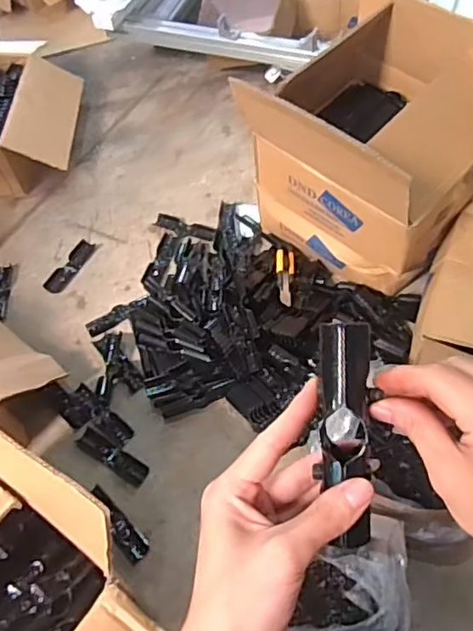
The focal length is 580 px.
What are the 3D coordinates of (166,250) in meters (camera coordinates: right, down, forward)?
(-0.135, -0.130, 1.150)

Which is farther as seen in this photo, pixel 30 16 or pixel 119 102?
pixel 30 16

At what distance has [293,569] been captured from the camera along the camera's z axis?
0.309 meters

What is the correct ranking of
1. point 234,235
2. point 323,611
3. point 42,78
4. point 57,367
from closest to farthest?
point 323,611 → point 57,367 → point 234,235 → point 42,78

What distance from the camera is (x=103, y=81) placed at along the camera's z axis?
1440 mm

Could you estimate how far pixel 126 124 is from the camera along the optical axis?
1.376 metres

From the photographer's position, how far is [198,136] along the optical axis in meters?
1.327

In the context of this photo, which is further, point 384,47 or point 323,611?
point 384,47

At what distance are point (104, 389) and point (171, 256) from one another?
29.5 cm

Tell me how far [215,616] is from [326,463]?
0.334 feet

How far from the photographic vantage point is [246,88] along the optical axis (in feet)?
2.669

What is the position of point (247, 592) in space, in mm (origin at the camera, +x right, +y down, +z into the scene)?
(6, 144, 308)

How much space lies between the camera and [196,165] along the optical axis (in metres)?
1.281

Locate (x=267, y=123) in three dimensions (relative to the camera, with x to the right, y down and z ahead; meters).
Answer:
(0.047, -0.285, 0.856)

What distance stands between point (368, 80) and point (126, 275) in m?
0.573

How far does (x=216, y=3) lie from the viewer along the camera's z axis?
1.421 metres

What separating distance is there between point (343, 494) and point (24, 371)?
2.284 feet

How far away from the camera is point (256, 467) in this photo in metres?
0.348

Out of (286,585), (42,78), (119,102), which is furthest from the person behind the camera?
(119,102)

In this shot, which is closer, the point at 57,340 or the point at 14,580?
the point at 14,580

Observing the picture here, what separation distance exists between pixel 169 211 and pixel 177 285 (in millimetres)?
212

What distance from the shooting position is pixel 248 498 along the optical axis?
344 mm

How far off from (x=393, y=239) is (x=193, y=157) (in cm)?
59.0
